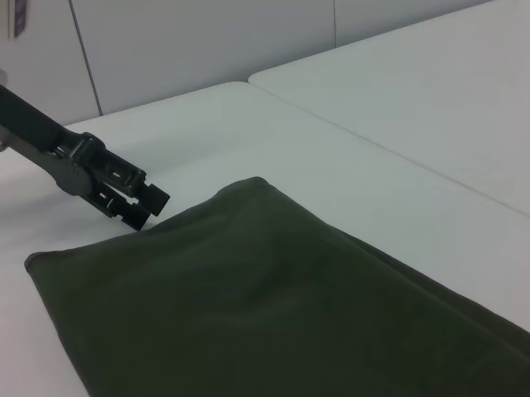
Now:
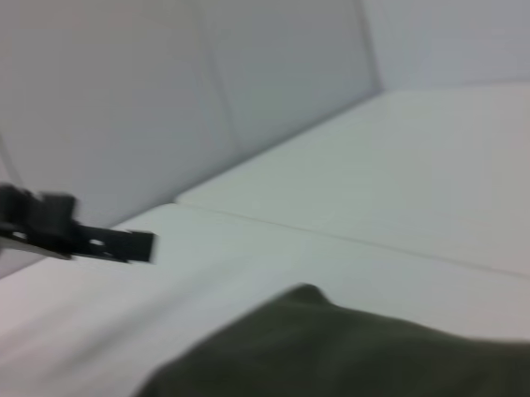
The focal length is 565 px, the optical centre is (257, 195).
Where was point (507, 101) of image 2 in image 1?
out of view
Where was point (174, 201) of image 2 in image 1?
[247, 80]
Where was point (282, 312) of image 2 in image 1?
[355, 260]
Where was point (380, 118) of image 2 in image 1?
[509, 22]
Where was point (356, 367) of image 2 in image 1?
[443, 367]
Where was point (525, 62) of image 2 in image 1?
out of view
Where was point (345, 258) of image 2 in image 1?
[444, 206]
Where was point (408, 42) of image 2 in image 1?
out of view
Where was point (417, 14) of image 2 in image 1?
out of view
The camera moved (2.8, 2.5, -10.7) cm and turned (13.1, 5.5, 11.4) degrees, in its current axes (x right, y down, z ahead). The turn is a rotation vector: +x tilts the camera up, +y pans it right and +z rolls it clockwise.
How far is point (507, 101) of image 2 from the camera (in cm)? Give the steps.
Same point in image 1: out of view, so can't triangulate
Depth ≈ 92.5 cm
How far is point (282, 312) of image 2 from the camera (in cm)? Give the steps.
Same point in image 1: (355, 260)
Lens distortion: small
Corrected for the turn = (355, 260) rotated by (-13.1, -5.5, -11.4) degrees = (328, 378)
Disparity in y = 378 - 312 = 66 px
Pixels from centre = 378 - 195 = 183 px
Depth = (focal length × move down - pixels from centre × move ahead) / disparity = (565 × 2.5 - 183 × (-10.7)) / 66 = (1412.5 - (-1958.1)) / 66 = 3370.6 / 66 = 51.1 cm
